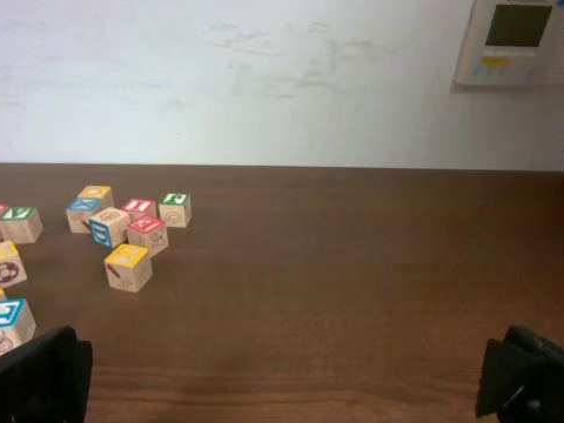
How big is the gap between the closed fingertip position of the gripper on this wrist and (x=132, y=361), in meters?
0.236

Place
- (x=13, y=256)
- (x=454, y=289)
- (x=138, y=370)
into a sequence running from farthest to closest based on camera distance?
1. (x=454, y=289)
2. (x=13, y=256)
3. (x=138, y=370)

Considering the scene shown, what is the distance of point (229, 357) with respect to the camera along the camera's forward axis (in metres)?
0.297

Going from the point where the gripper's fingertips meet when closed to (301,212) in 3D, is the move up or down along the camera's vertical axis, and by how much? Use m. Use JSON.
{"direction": "up", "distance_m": 0.034}

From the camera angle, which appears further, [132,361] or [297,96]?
[297,96]

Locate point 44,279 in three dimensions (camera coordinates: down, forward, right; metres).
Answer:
(0.066, 0.362, -0.233)

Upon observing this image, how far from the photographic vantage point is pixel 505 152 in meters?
0.668

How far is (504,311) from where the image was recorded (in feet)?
1.198

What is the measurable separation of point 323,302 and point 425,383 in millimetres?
108

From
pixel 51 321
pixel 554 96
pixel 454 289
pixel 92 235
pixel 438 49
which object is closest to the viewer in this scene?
pixel 51 321

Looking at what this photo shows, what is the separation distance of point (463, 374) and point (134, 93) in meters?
0.539

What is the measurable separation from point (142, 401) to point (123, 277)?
0.122 meters

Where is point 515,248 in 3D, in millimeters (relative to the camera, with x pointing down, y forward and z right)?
(44, 461, 276)

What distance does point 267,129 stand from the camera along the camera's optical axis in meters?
0.608

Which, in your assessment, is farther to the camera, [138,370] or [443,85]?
[443,85]

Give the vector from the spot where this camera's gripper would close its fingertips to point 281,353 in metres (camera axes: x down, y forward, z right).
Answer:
(0.078, 0.210, 0.003)

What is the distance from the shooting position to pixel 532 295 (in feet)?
1.275

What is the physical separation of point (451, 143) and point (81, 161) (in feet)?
2.013

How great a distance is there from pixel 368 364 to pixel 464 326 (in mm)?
106

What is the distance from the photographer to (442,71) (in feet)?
1.931

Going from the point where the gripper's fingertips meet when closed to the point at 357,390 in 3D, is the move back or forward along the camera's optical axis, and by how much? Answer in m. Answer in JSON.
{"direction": "forward", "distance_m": 0.185}

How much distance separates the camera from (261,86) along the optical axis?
57.4cm

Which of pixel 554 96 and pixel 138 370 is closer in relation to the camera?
pixel 138 370

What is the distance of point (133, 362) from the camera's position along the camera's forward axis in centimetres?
28.7

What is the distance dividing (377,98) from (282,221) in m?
0.267

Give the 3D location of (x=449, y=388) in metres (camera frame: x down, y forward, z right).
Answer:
(0.131, 0.287, 0.124)

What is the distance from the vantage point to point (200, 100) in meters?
0.576
